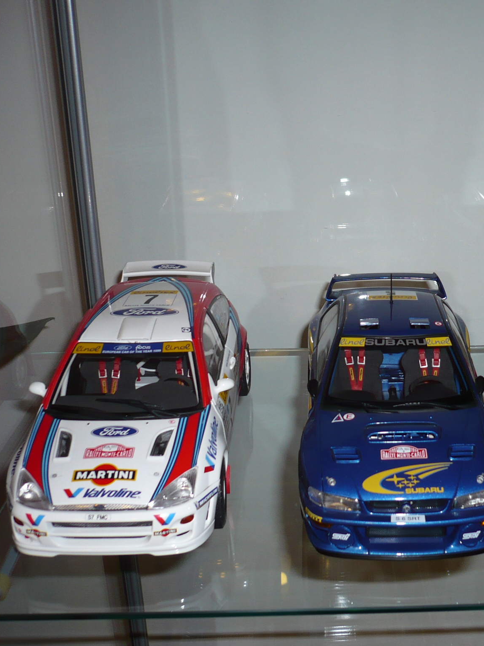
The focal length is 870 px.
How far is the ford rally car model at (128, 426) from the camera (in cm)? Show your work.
Endpoints: (128, 263), (128, 555)
Physical size: about 16.2 cm
Apparent size = 555 - 263 = 292 px
Depth = focal length * physical size / apparent size = 870 * 16.2 / 292 = 48.3 cm
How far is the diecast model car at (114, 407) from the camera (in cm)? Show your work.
Endpoints: (127, 262), (127, 554)
Physical size: about 16.2 cm
Apparent size = 554 - 262 = 292 px
Depth = focal length * physical size / apparent size = 870 * 16.2 / 292 = 48.3 cm
